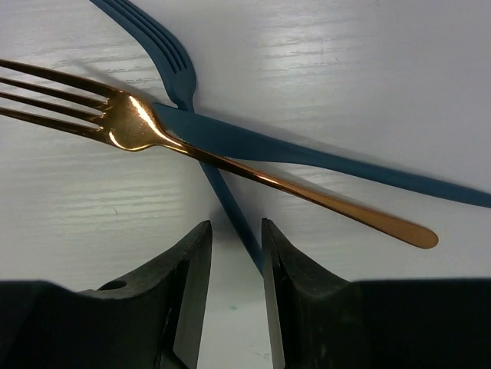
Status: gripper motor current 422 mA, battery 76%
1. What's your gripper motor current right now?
422 mA.
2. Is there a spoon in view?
No, I don't see a spoon.
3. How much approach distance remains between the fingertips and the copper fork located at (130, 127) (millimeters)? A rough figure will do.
22
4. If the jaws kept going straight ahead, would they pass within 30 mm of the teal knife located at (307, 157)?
No
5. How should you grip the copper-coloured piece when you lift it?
By its handle, gently, to avoid scratching it.
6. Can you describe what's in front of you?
I see a shiny copper-coloured fork, a teal fork and a teal knife crossing each other on a pale surface. The copper fork lies across the teal pieces. My dark gripper fingers are at the bottom of the view.
